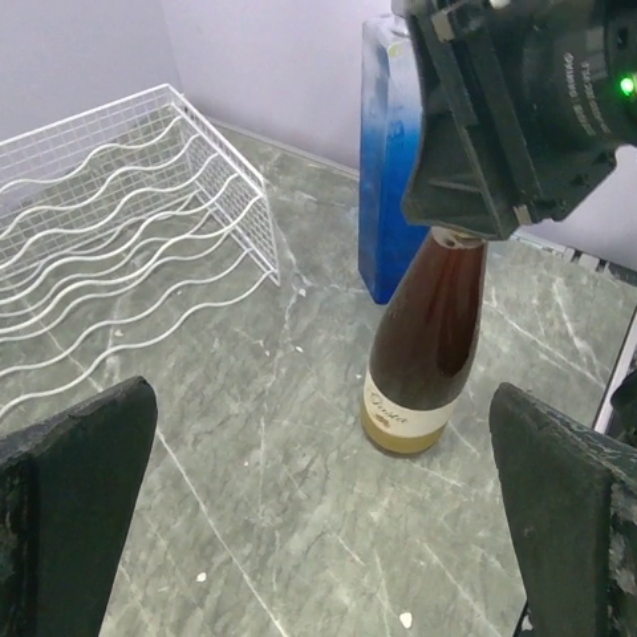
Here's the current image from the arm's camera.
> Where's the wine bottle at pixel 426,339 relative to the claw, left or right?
right
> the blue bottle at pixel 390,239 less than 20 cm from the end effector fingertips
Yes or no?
no
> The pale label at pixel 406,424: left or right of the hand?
right
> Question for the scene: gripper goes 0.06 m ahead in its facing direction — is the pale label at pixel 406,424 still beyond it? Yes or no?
yes
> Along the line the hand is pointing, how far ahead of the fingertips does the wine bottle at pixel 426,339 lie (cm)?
14.3
